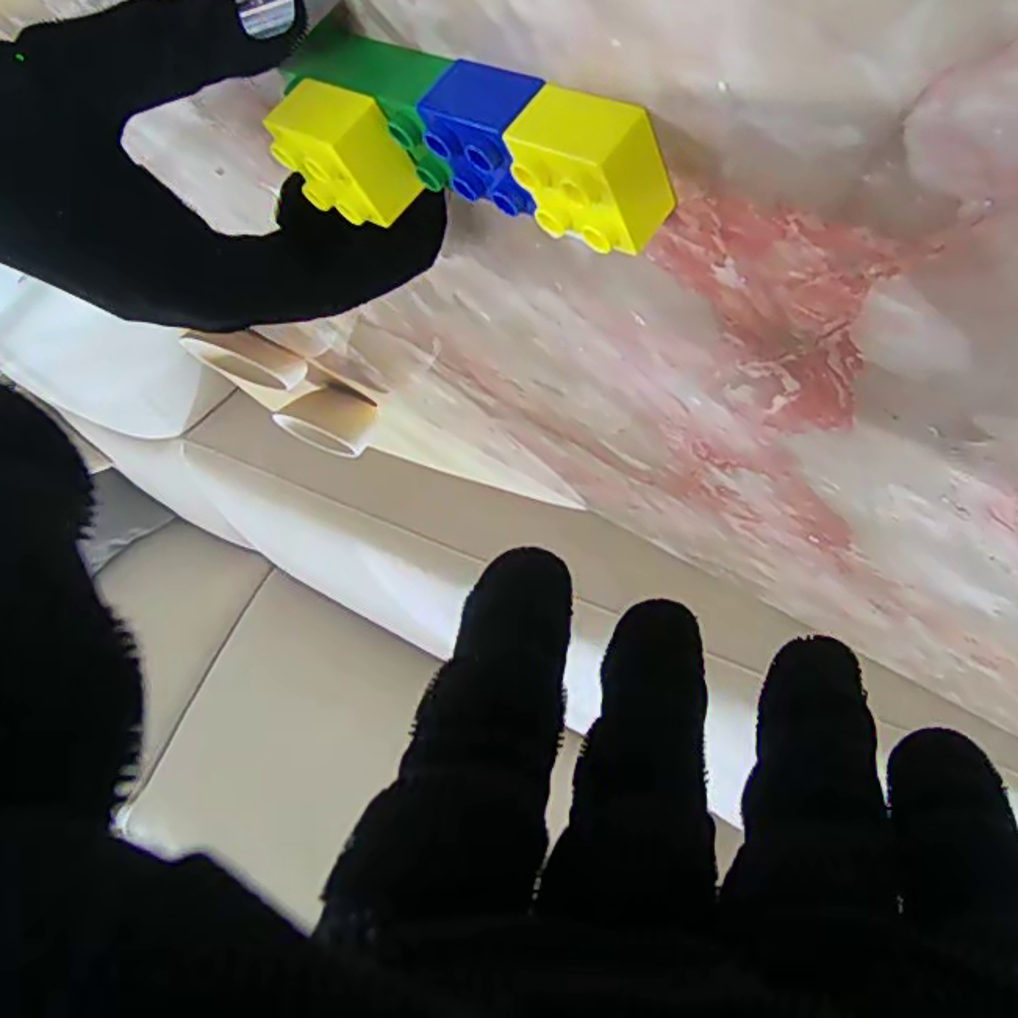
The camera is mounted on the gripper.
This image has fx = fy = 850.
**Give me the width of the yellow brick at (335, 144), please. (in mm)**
46

